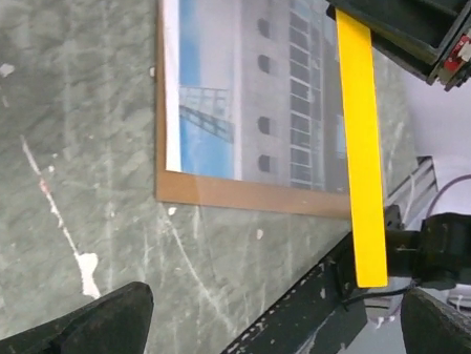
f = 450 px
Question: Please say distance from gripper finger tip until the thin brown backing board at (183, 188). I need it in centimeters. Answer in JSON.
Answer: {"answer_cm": 23.5}

